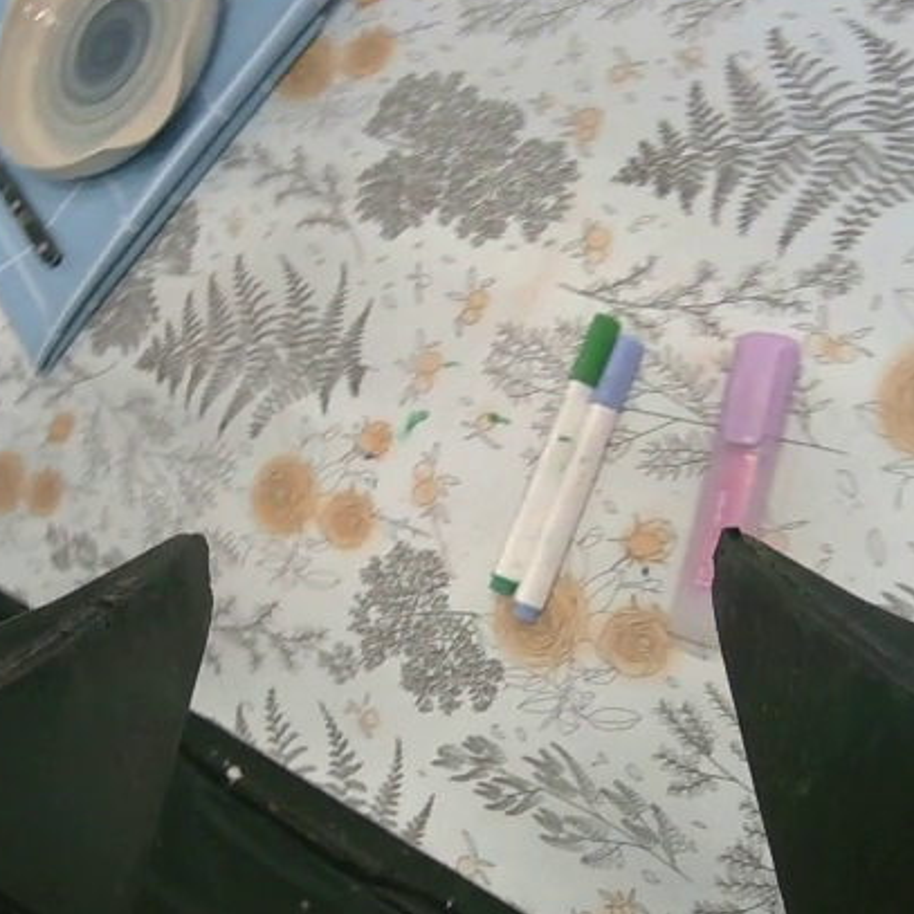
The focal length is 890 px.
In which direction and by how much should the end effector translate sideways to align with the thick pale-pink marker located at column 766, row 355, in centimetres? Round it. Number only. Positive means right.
+11

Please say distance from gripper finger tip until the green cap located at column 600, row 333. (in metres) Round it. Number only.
0.23

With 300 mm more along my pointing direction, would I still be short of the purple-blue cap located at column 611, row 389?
no

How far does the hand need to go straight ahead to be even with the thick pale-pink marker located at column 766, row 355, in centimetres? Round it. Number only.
15

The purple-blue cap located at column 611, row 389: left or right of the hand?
right

